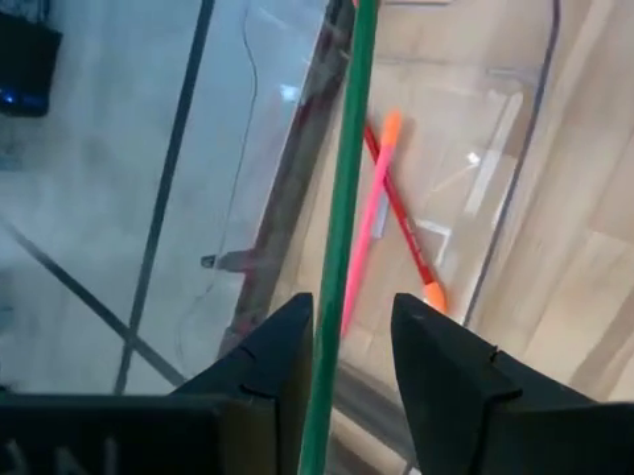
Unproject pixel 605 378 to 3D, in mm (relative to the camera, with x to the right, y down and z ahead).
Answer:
(165, 80, 242)

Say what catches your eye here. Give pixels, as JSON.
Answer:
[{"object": "green pencil", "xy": [345, 198]}, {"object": "pink crayon", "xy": [358, 251]}]

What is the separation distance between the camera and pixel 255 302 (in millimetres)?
373

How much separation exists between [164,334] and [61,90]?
1.542 m

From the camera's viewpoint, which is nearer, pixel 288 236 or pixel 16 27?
pixel 288 236

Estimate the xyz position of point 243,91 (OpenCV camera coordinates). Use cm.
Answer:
(-27.3, -54.0, 158.6)

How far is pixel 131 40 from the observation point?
1.984 meters

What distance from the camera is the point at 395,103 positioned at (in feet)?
1.014

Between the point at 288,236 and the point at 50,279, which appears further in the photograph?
the point at 50,279

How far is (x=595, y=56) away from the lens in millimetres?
242

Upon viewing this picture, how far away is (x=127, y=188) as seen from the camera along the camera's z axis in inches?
78.70

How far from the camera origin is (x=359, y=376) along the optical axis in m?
0.327

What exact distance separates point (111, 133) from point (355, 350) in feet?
6.943

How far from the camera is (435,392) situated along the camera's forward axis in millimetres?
76

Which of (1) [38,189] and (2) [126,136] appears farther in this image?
(1) [38,189]

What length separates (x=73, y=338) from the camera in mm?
2279

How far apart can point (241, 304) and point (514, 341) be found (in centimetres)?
21.7

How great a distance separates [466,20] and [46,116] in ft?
9.130
